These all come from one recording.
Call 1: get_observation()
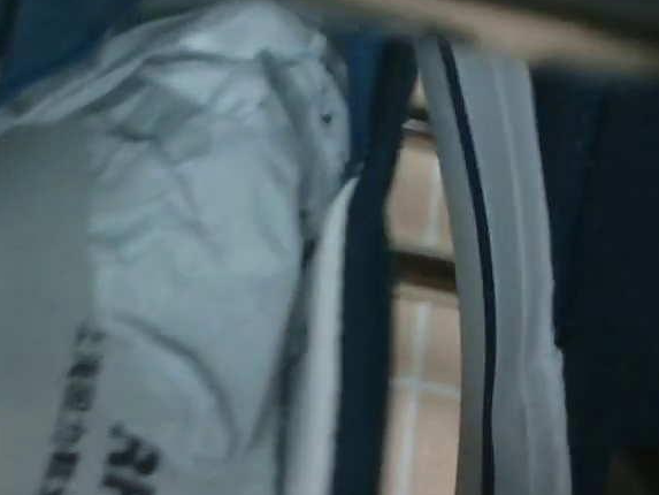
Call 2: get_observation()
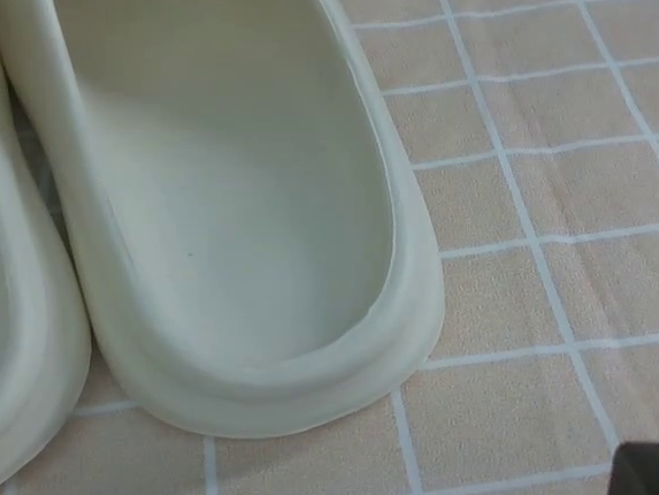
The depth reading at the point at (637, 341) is 27.2 cm.
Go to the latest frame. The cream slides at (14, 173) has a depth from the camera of 27.1 cm.
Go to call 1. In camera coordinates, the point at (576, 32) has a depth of 6.0 cm.
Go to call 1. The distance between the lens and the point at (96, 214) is 16.8 cm.
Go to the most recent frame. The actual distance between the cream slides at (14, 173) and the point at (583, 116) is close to 17.9 cm.
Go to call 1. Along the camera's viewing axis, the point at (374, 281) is 13.8 cm out.
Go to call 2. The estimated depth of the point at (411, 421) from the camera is 25.5 cm.
